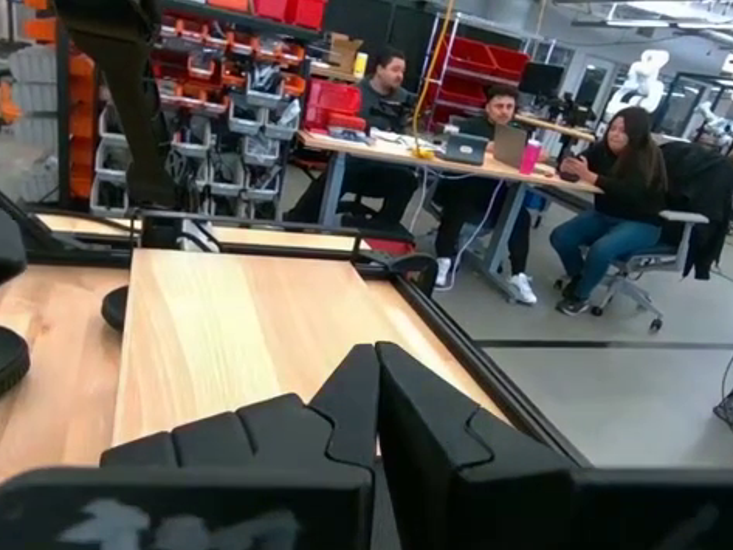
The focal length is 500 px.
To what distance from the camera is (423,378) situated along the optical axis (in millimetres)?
85

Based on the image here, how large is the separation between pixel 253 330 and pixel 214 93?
6.665ft

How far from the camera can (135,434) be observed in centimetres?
22.6

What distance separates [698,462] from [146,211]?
209.8cm

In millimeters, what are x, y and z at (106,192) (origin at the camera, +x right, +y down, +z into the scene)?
(-1151, -363, 2112)

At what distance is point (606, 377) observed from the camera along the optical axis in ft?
7.643

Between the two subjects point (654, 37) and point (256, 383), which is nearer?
point (256, 383)

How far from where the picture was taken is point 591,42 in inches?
183.99

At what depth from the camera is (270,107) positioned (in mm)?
2130

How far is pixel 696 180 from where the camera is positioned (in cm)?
281.4

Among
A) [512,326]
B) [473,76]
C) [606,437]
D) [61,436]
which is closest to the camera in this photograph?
[61,436]

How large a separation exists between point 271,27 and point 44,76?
3.529 ft

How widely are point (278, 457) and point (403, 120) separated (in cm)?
288.1

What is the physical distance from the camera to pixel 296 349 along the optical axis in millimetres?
322

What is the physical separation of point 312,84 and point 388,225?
2.685 feet

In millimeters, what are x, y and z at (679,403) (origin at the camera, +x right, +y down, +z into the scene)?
(1339, 554, 2249)

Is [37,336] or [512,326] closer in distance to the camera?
[37,336]

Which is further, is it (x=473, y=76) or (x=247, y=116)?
(x=473, y=76)

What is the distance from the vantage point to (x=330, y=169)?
2462mm

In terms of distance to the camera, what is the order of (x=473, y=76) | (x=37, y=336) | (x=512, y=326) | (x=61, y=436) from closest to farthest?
1. (x=61, y=436)
2. (x=37, y=336)
3. (x=512, y=326)
4. (x=473, y=76)

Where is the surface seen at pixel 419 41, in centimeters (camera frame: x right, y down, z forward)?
(41.5, -189.1, 408.8)

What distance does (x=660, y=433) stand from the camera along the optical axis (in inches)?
79.73

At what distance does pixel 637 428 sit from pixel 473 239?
4.684 ft
